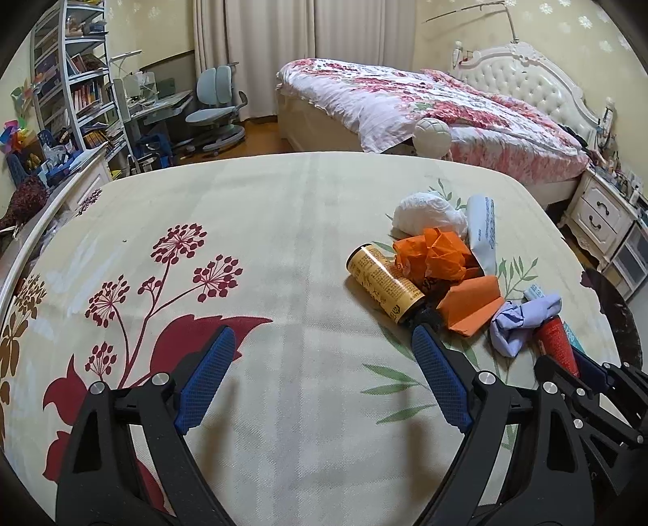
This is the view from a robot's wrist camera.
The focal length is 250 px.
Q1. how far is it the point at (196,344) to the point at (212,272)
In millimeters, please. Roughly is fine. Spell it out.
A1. Fifty-nine millimetres.

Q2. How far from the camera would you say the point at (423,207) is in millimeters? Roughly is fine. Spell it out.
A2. One hundred seventy-one millimetres.

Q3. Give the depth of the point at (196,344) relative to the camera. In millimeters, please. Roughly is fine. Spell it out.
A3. One hundred thirty-five millimetres.

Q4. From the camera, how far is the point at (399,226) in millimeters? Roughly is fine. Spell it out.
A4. One hundred ninety-six millimetres.

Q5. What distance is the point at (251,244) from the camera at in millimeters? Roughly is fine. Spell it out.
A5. One hundred ninety-five millimetres.

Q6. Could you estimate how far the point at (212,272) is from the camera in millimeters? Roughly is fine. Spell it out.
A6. One hundred seventy-five millimetres.

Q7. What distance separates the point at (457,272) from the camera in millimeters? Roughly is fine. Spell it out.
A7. One hundred thirty-four millimetres.

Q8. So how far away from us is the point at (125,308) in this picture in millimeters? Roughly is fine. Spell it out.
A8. One hundred forty-eight millimetres.

